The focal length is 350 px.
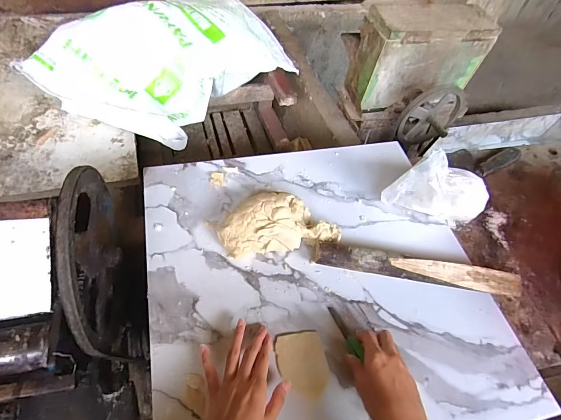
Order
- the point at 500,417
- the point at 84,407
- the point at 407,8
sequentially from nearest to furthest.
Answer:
the point at 500,417 < the point at 84,407 < the point at 407,8

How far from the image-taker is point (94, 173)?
0.485 metres

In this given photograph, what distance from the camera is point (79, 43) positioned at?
855mm

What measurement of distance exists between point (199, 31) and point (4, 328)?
0.806 meters

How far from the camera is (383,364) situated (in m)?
0.380

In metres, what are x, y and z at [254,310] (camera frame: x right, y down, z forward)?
(-0.037, 0.140, 0.474)

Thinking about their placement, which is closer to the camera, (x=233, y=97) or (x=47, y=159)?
(x=47, y=159)

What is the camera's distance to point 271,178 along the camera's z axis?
0.617 meters

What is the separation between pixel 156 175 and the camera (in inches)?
23.36

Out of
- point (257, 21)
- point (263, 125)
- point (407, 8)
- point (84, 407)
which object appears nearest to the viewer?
point (84, 407)

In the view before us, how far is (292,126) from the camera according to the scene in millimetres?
1267

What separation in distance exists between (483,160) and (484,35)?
1.466ft

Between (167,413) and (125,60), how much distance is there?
0.833 metres

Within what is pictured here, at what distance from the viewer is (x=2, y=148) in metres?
0.831

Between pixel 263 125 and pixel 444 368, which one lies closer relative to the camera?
pixel 444 368

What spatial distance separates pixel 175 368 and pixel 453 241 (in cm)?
46.8

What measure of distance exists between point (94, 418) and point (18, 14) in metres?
1.314

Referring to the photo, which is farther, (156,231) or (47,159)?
(47,159)

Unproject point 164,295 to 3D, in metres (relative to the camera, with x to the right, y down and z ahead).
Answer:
(-0.161, 0.118, 0.471)

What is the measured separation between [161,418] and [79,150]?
28.30 inches

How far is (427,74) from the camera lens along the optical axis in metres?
0.997

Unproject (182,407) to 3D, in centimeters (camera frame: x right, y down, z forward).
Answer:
(-11.5, 23.2, 39.8)

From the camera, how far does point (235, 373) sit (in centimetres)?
39.2
